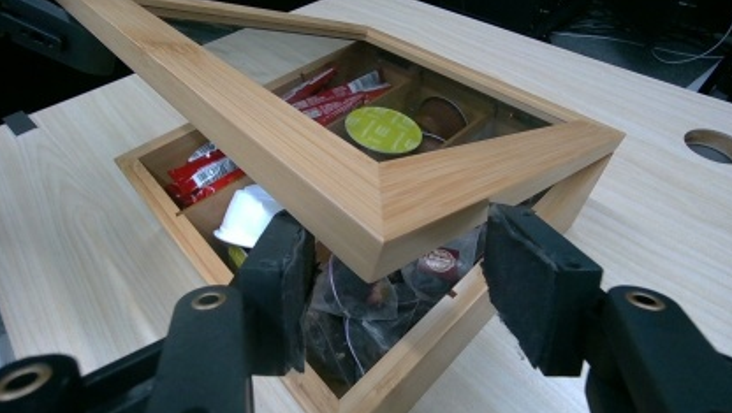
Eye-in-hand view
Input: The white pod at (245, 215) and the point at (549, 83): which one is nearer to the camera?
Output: white pod at (245, 215)
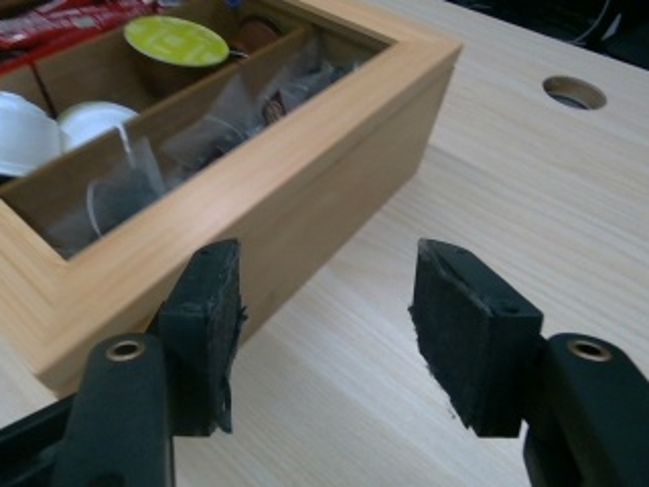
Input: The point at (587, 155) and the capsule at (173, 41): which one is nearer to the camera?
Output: capsule at (173, 41)
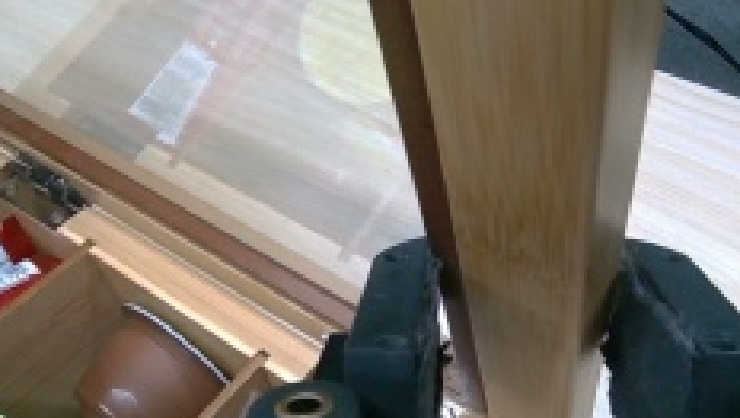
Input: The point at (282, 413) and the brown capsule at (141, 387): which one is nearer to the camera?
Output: point at (282, 413)
